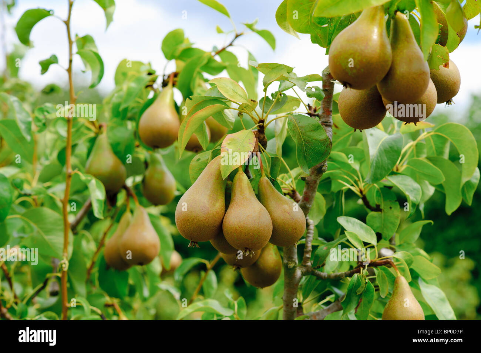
| distance the green leaf located at (461, 146) to the cluster of pears located at (239, 220) | 40.9 cm |
| distance the ripe pear located at (203, 205) to the tree branch located at (326, 310) | 32.5 cm |
| deeper of the ripe pear located at (203, 205) and the tree branch located at (326, 310) | The tree branch |
| the ripe pear located at (203, 205) overall length | 10.5 cm |
